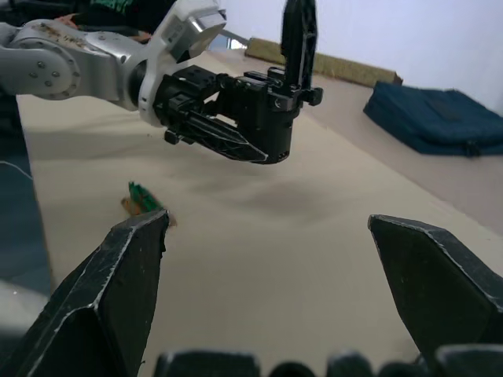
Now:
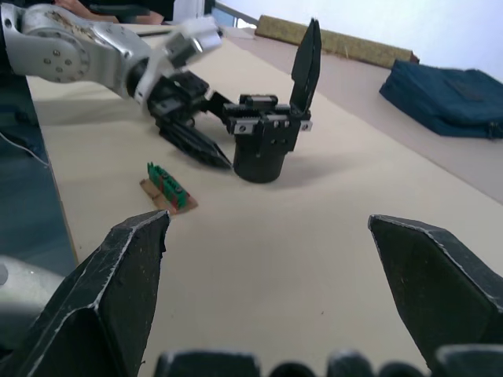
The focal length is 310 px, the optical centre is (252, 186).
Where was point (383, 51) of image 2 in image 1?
[368, 72]
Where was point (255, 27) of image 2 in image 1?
[245, 48]
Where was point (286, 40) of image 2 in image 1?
[274, 61]
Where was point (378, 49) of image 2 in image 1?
[363, 70]
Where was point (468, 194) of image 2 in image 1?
[444, 211]
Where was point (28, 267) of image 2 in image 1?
[12, 287]
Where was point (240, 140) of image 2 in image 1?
moved
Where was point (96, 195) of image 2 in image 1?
[78, 216]
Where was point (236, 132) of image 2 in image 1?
moved
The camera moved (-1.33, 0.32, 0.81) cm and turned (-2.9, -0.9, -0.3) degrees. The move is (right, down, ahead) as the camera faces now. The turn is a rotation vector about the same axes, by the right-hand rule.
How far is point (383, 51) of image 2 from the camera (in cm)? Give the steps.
Same point in image 1: (368, 72)
Lens distortion: small
With the camera's turn undone = (368, 72) rotated by (2.9, 0.9, 0.3) degrees = (377, 54)
Parallax in x = 377 - 383 = -6 px, too small to triangulate
Estimated depth ≈ 72.7 cm
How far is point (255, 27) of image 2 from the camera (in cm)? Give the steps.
Same point in image 1: (245, 48)
Lens distortion: small
With the camera's turn undone = (245, 48) rotated by (2.9, 0.9, 0.3) degrees = (251, 29)
Parallax in x = 251 - 255 = -4 px, too small to triangulate
Estimated depth ≈ 82.6 cm
